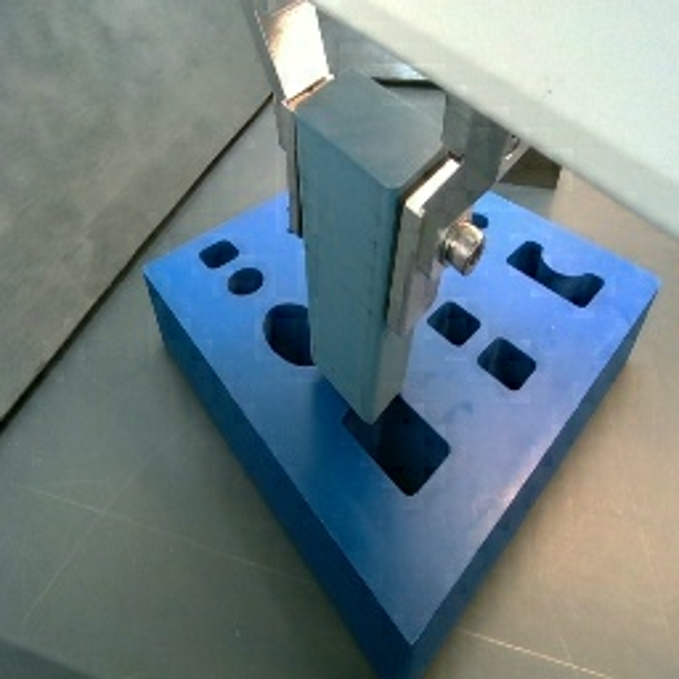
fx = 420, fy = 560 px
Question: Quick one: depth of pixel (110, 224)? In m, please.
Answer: Looks like 0.352 meters.

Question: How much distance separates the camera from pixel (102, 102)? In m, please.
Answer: The camera is 0.381 meters from pixel (102, 102).

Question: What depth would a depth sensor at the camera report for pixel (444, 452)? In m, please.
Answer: The depth is 0.185 meters.

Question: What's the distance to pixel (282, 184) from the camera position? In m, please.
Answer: Approximately 0.448 meters.

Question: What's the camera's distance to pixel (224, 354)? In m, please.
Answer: 0.219 meters.

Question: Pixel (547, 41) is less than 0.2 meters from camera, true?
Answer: Yes

